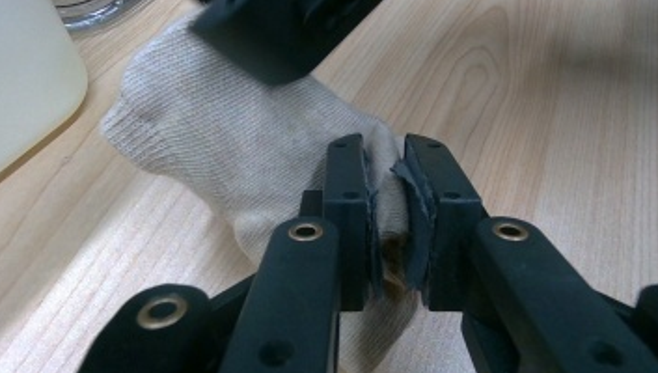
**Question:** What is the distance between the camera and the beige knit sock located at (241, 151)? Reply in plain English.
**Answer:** About 8.9 centimeters.

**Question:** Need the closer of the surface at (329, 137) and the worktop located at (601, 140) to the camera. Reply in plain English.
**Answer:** The surface at (329, 137) is closer to the camera.

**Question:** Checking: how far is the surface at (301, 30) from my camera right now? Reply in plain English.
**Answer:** I'd say 7.4 centimeters.

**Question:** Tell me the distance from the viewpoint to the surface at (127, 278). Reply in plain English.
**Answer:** The surface at (127, 278) sits about 12.0 centimeters away.

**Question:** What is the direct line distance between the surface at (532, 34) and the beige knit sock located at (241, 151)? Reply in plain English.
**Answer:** Close to 16.6 centimeters.

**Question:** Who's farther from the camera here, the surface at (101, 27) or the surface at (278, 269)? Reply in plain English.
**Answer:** The surface at (101, 27) is further away.

